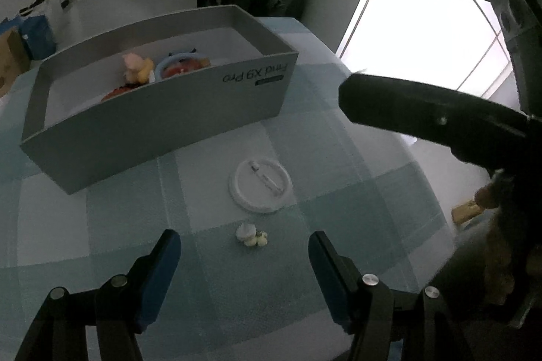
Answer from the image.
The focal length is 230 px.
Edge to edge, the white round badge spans 0.04m.
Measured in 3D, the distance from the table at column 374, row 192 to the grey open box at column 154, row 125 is 0.17m.
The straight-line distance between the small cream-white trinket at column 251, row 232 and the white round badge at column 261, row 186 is 0.03m.
